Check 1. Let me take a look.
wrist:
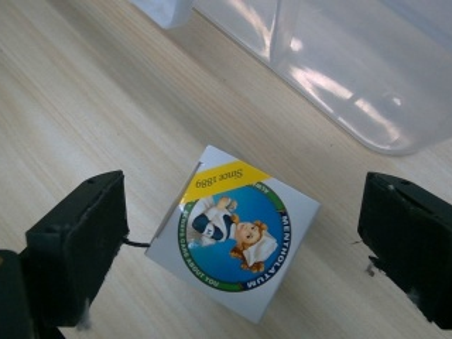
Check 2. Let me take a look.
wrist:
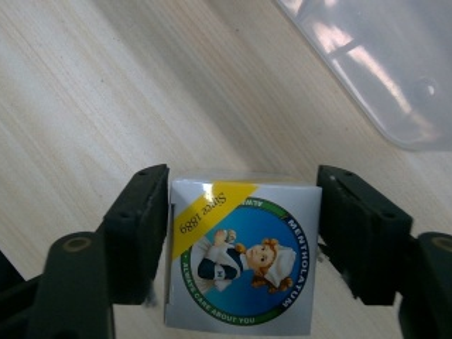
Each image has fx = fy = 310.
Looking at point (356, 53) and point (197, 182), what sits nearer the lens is point (197, 182).
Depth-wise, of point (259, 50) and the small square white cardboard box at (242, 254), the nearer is the small square white cardboard box at (242, 254).
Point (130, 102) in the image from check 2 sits 15 centimetres from the camera.
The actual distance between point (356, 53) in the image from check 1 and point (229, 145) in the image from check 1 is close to 9 centimetres.
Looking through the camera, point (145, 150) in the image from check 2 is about 15 centimetres away.
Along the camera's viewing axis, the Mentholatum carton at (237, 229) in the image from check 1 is 10 centimetres out.
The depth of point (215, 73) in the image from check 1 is 18 centimetres.
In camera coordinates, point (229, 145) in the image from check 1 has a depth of 18 centimetres.
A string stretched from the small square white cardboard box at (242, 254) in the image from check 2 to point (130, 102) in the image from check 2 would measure 10 centimetres.
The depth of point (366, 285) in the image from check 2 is 7 centimetres.
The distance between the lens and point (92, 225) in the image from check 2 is 15 centimetres.
